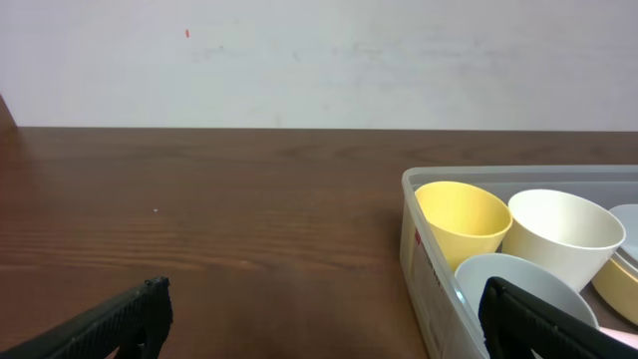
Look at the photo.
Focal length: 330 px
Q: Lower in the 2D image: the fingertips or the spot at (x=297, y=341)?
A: The spot at (x=297, y=341).
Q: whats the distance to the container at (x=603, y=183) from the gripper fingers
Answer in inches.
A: About 13.2 inches.
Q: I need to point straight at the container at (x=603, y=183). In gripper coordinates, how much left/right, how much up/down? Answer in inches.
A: Right 10.4 inches, then down 2.5 inches.
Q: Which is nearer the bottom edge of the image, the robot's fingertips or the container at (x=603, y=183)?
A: The robot's fingertips.
